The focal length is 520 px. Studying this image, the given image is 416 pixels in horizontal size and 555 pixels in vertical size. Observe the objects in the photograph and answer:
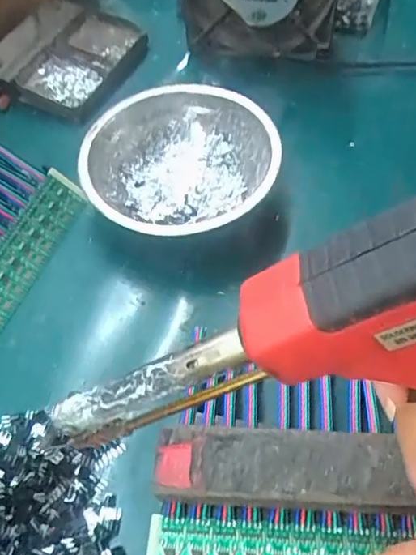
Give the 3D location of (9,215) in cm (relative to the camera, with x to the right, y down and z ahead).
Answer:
(-12.6, -4.0, 33.0)

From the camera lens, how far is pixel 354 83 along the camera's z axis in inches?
16.45

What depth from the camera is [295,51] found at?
1.403 ft

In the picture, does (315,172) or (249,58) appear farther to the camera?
(249,58)

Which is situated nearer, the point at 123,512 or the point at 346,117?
the point at 123,512

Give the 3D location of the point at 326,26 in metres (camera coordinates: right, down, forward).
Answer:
(0.094, -0.198, 0.412)

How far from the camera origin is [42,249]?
0.339 metres

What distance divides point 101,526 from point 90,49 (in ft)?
1.207

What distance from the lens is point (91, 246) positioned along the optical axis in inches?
13.45

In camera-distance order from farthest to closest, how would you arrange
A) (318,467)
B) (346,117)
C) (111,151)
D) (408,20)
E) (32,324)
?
(408,20)
(346,117)
(111,151)
(32,324)
(318,467)

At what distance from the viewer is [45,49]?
0.431 metres

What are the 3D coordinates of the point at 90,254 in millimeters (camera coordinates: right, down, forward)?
(-77, -15, 340)

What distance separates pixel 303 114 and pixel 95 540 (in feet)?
1.048

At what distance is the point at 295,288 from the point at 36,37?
0.396 m

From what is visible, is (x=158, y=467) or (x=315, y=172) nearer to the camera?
(x=158, y=467)

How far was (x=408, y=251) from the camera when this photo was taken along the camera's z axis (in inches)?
4.74

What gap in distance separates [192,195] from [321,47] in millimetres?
193

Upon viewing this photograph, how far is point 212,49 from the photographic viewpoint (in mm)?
435

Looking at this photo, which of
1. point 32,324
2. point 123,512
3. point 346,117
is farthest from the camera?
point 346,117

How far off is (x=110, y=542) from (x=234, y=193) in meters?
0.221

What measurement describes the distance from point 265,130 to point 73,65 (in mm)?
186

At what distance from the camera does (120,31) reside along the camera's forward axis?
44.8cm

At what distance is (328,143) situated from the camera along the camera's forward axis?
389 mm
